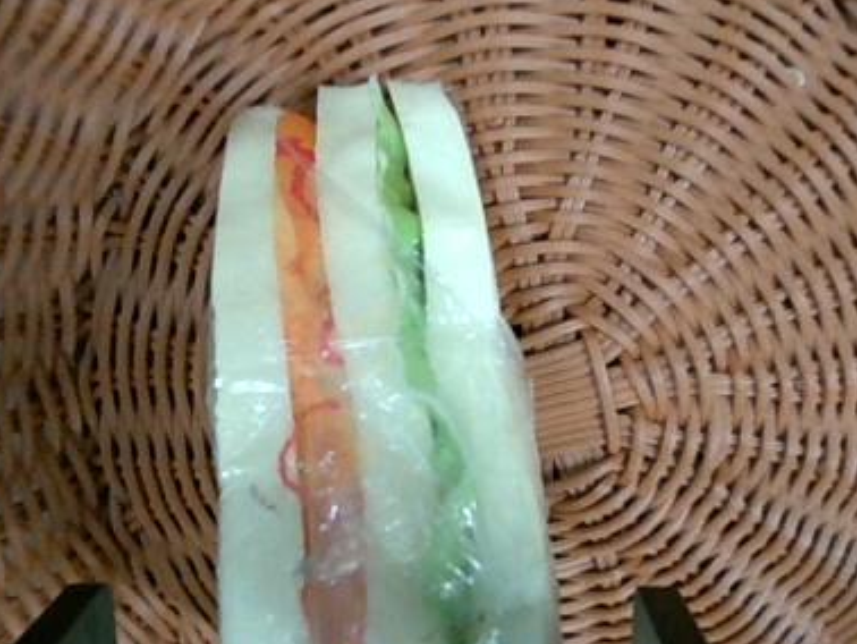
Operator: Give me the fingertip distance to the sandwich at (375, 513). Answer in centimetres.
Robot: I'd put it at 4.1 centimeters.
